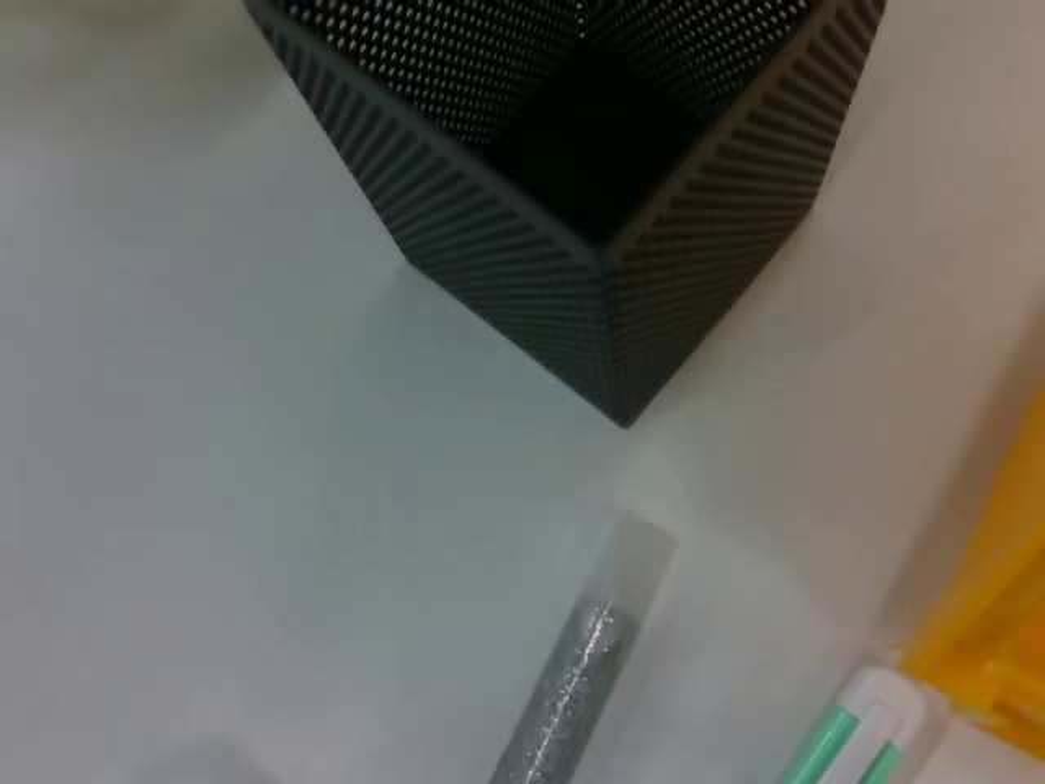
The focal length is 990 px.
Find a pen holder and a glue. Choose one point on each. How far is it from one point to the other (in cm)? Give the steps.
Pen holder: at (606, 214), depth: about 23.8 cm
Glue: at (570, 701), depth: about 20.6 cm
Offset across the image: about 10.8 cm
Depth offset = 23.8 - 20.6 = 3.2 cm
Distance = sqrt(offset across the image^2 + depth offset^2) = sqrt(10.8^2 + 3.2^2) = 11.3 cm
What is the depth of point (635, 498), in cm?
22.4
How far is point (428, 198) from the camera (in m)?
0.166
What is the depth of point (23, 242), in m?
0.257
